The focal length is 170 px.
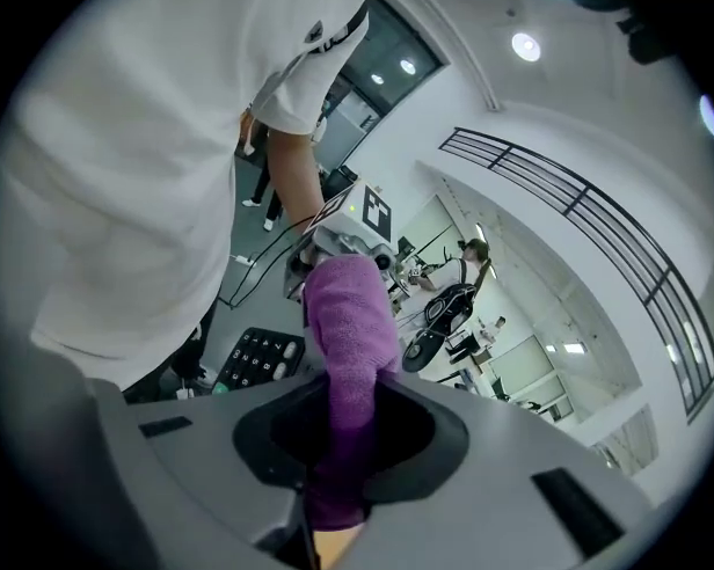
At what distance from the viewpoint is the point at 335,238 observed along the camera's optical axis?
16.0 cm

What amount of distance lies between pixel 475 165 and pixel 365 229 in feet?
11.643

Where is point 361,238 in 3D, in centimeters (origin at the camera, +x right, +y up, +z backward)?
(0.4, 4.6, -16.9)

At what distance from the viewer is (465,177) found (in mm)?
2417

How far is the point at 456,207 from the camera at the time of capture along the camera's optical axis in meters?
4.587

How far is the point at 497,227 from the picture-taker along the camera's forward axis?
3056 millimetres

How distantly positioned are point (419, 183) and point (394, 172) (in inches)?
30.44

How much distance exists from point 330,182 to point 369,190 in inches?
124.83

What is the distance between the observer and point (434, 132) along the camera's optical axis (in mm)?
2960

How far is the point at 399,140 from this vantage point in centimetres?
307.9

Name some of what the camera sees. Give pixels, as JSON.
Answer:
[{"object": "calculator", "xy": [257, 363]}]

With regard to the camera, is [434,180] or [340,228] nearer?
[340,228]

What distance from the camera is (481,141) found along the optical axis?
7.856 ft

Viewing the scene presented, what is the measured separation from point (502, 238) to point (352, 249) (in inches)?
175.37

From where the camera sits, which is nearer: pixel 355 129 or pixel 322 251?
pixel 322 251

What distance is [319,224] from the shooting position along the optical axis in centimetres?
15.8

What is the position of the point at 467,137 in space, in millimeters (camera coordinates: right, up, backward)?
(2322, 3096, -2637)

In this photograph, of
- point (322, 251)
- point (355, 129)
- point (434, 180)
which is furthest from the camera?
point (434, 180)
